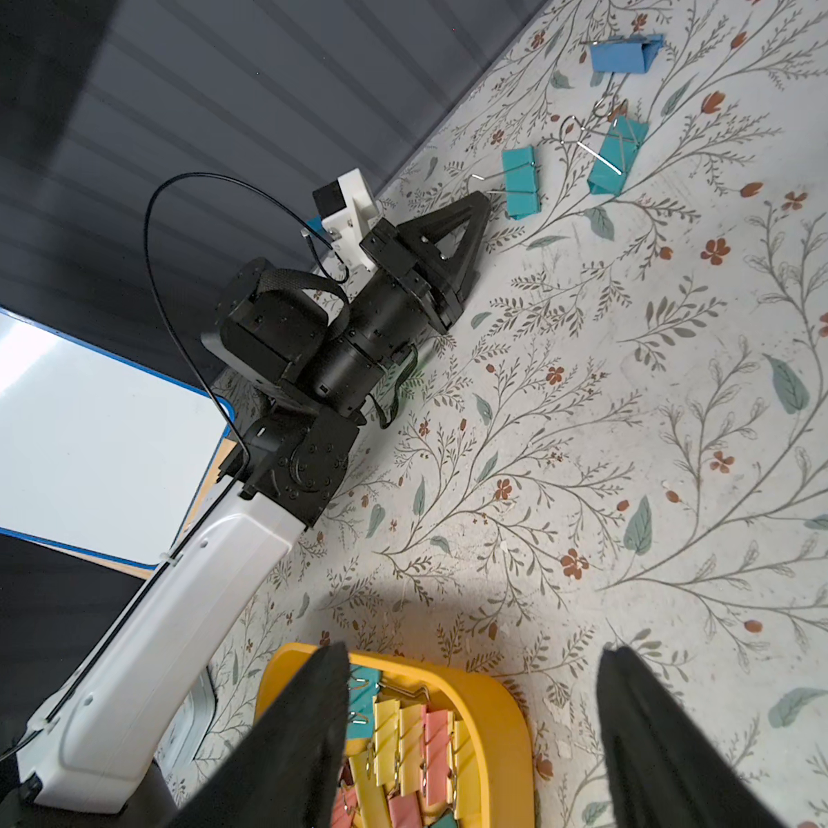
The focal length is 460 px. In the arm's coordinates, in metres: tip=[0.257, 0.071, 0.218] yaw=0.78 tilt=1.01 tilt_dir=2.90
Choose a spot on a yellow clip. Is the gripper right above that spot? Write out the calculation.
Yellow clip: pixel (389, 708)
Spot straight below the gripper: (729, 620)
Error right in the image: about -0.245 m
Error up in the image: about -0.068 m
Image right, in the arm's axes = (cos(yaw), sin(yaw)) = (cos(0.78), sin(0.78)) = (0.711, 0.703)
Image up, in the arm's axes = (-sin(yaw), cos(yaw)) = (-0.703, 0.711)
Move = error right * image right + error up * image up = -0.245 * (0.711, 0.703) + (-0.068) * (-0.703, 0.711) = (-0.126, -0.221) m
Goal = tip + move = (0.257, 0.071) + (-0.126, -0.221) = (0.131, -0.150) m
Distance to move = sqrt((-0.126)^2 + (-0.221)^2) = 0.254 m
Lined up (within 0.02 m)? 0.254 >= 0.02, so no
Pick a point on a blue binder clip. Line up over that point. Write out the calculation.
Blue binder clip: pixel (628, 56)
Spot straight below the gripper: (729, 620)
Error right in the image: about -0.005 m
Error up in the image: about 0.372 m
Image right, in the arm's axes = (cos(yaw), sin(yaw)) = (cos(0.78), sin(0.78)) = (0.711, 0.703)
Image up, in the arm's axes = (-sin(yaw), cos(yaw)) = (-0.703, 0.711)
Move = error right * image right + error up * image up = -0.005 * (0.711, 0.703) + 0.372 * (-0.703, 0.711) = (-0.265, 0.261) m
Goal = tip + move = (0.257, 0.071) + (-0.265, 0.261) = (-0.008, 0.332) m
Distance to move = sqrt((-0.265)^2 + 0.261^2) = 0.372 m
Lined up already (within 0.02 m)? 0.372 >= 0.02, so no
